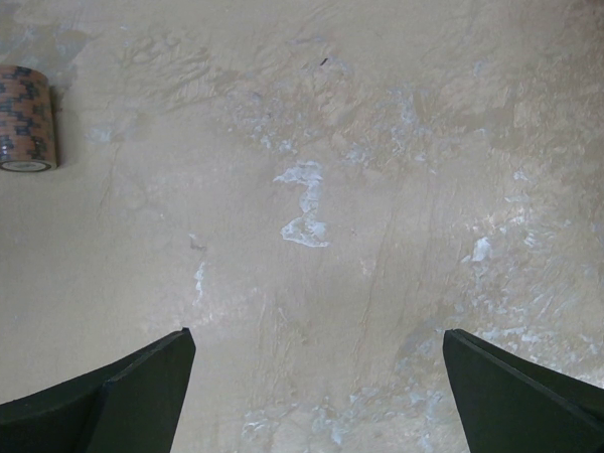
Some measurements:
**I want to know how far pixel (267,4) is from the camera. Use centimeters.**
~31.2 cm.

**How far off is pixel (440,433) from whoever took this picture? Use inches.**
~10.4 in.

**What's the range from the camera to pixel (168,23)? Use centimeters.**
~32.8 cm.

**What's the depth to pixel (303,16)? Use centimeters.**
~30.6 cm.

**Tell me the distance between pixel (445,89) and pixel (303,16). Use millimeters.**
~112 mm.

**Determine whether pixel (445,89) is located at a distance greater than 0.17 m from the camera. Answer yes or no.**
Yes.

